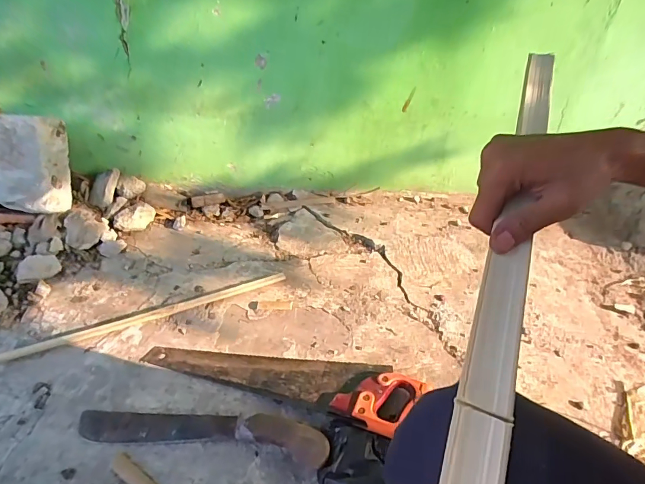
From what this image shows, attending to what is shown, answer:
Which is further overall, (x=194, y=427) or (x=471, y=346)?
(x=194, y=427)

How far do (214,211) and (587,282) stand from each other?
1.009 meters

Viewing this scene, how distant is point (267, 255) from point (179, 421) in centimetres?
45.7

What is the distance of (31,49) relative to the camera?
3.156 ft

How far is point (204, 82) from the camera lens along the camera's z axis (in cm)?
102.7

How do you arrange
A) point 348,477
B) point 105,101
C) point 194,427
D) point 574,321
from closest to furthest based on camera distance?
point 348,477 → point 194,427 → point 574,321 → point 105,101

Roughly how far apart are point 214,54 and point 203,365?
0.728m

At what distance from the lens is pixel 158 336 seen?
0.802 meters

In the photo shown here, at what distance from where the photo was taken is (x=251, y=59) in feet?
3.254

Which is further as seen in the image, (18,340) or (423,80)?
(423,80)

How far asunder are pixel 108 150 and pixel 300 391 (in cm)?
88.6

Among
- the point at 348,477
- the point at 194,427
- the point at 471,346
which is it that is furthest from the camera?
the point at 194,427

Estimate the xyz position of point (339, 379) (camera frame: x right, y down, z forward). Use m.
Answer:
(0.031, 0.248, 0.724)

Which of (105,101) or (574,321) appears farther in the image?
(105,101)

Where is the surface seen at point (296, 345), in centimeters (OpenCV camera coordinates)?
(-5.1, 20.6, 79.8)

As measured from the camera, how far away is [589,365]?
0.828 metres

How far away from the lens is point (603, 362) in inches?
32.93

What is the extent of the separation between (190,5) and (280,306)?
0.741 m

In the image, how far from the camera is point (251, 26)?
0.976 meters

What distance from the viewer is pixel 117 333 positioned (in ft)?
2.646

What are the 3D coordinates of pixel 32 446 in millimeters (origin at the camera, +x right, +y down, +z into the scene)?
(-457, 322, 630)

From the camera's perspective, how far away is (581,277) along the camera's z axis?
1.031m

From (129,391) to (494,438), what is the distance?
2.197 ft
